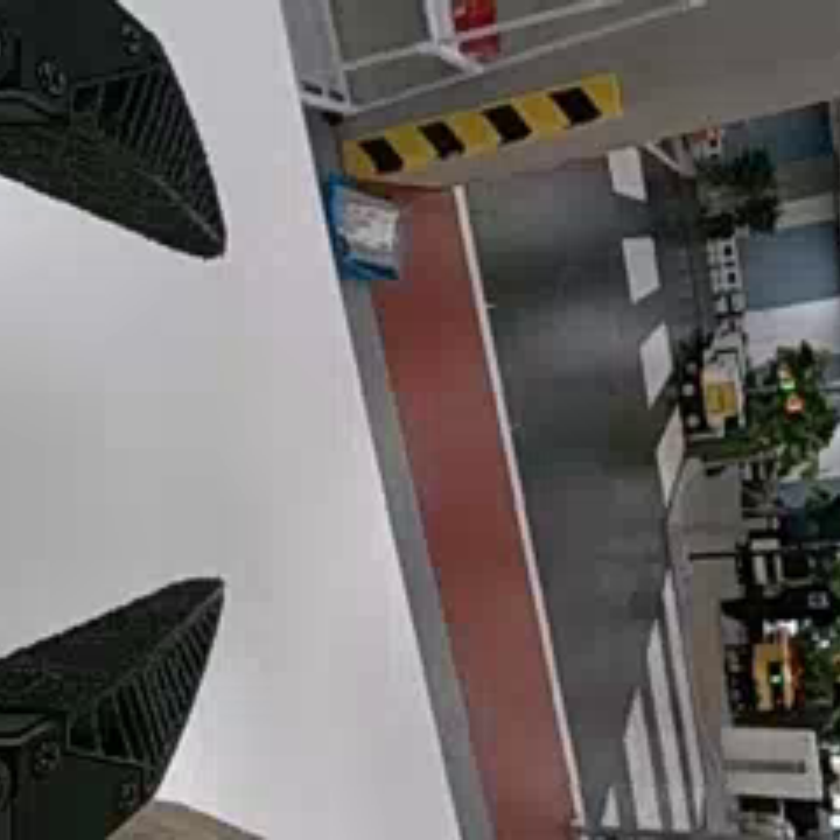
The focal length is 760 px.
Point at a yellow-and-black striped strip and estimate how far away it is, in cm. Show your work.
Location: (530, 117)
Edges: (345, 163), (616, 96)
Span in the image = √((616 - 345)² + (163 - 96)²) = 279 px
Physical span ≈ 78.3 cm
Depth = focal length · physical span / span in the image = 760 · 78.3 / 279 = 213.3 cm
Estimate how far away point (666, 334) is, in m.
8.33
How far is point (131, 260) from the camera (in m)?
0.35
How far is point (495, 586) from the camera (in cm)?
290.5
